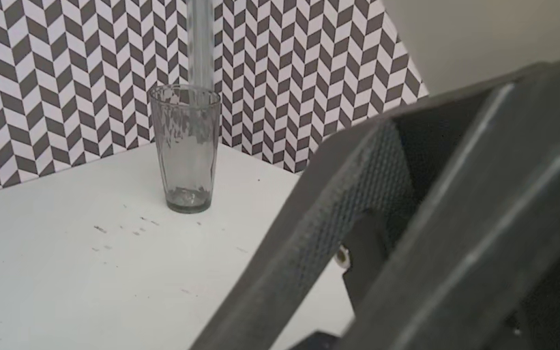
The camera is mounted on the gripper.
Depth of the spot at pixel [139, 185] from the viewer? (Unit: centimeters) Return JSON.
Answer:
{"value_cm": 68.9}
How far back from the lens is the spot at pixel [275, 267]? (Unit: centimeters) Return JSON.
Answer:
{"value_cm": 8.5}
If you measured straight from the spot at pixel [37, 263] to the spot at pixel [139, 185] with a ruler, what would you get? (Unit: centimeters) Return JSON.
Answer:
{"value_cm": 20.5}
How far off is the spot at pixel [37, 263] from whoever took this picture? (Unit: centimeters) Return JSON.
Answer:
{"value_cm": 50.6}
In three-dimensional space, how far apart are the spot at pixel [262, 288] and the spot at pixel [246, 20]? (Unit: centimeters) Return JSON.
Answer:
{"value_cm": 76.9}
